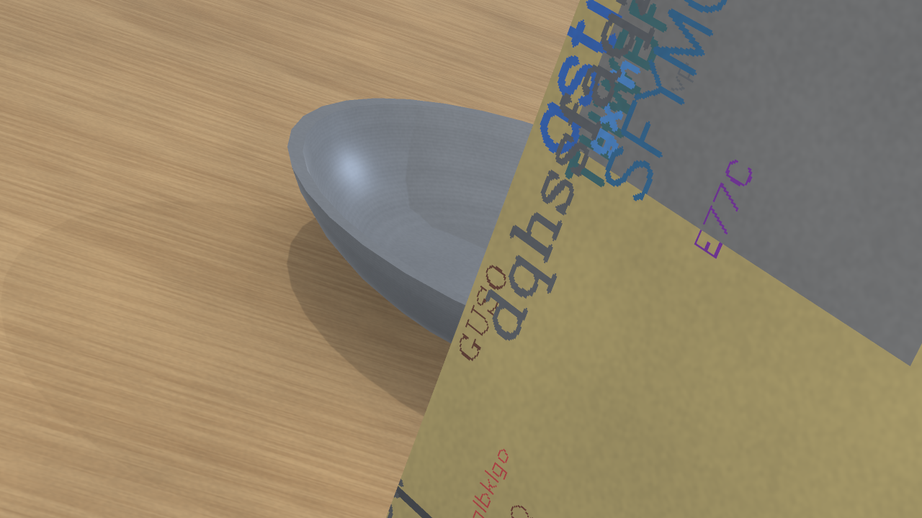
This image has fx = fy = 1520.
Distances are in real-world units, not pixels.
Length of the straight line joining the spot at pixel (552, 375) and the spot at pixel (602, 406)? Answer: 0.6 centimetres
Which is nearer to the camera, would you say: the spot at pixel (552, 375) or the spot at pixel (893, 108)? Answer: the spot at pixel (893, 108)
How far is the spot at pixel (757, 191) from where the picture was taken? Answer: 12.4 centimetres
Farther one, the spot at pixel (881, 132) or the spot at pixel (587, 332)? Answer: the spot at pixel (587, 332)
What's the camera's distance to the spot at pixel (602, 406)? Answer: 13.6 centimetres
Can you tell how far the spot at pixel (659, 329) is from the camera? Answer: 13.1 centimetres
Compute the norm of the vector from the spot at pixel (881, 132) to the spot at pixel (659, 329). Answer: 2.7 centimetres
